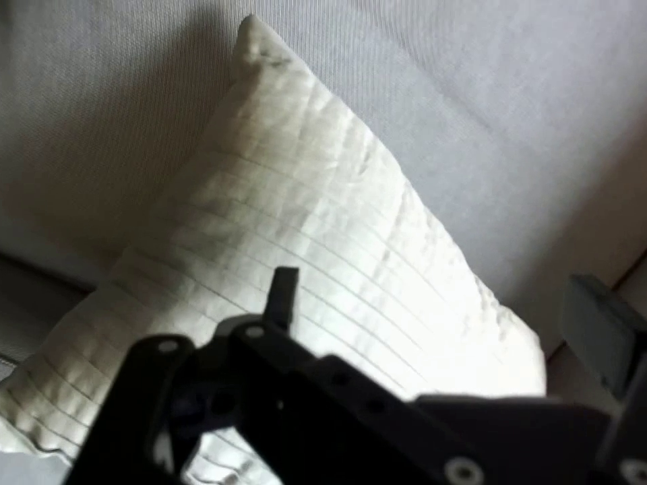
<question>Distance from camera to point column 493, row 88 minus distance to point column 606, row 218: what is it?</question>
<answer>approx. -0.068 m</answer>
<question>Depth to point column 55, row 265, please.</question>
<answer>approx. 0.368 m</answer>
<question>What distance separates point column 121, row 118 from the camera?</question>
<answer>approx. 0.341 m</answer>
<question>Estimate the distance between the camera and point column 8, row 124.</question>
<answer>approx. 0.328 m</answer>
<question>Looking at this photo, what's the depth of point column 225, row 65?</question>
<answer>approx. 0.343 m</answer>
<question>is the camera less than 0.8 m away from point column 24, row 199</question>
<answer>yes</answer>
